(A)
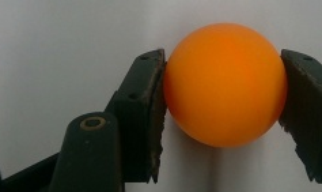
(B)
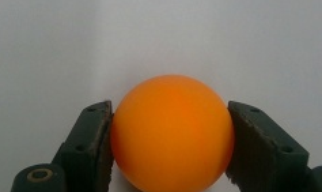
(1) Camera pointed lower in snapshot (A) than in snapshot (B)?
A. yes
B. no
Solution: A
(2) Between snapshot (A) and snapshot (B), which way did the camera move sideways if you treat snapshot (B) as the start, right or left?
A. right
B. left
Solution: B
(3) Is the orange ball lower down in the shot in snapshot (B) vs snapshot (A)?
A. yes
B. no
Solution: A
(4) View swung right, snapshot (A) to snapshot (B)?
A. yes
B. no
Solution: A
